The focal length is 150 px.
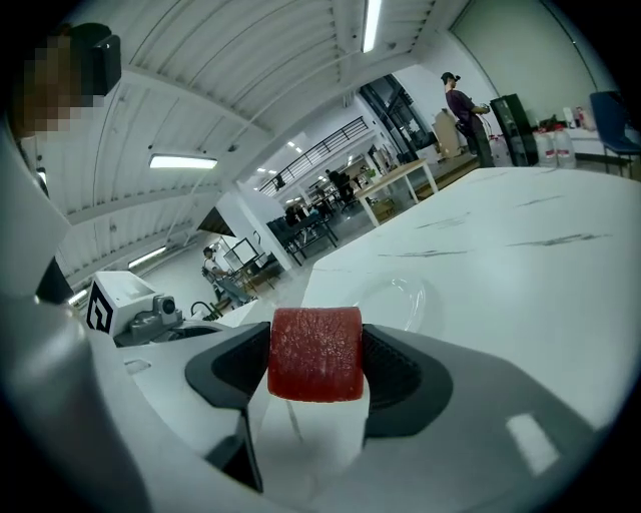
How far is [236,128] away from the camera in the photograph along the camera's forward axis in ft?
6.497

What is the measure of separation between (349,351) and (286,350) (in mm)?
38

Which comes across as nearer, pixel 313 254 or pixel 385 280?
pixel 385 280

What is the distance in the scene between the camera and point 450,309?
0.132 metres

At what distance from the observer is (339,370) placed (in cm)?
7.7

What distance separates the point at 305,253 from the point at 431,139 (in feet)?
16.133

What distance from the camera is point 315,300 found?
328 mm

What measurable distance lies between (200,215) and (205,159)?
249.4 centimetres

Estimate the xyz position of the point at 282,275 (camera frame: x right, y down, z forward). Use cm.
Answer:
(-88.8, 63.5, 375.7)

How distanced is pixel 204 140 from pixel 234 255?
220.0 centimetres

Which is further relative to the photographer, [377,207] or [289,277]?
[289,277]

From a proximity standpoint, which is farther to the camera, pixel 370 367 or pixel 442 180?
pixel 442 180

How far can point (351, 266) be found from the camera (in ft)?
1.218

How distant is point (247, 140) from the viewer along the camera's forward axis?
8.071 feet

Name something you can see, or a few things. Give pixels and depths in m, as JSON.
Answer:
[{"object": "plate", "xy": [395, 299], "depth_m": 0.192}]

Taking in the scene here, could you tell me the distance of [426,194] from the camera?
2.269 meters

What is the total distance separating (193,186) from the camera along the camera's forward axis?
8.420 feet

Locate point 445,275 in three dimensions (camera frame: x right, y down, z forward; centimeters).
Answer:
(17.7, 3.5, 17.3)
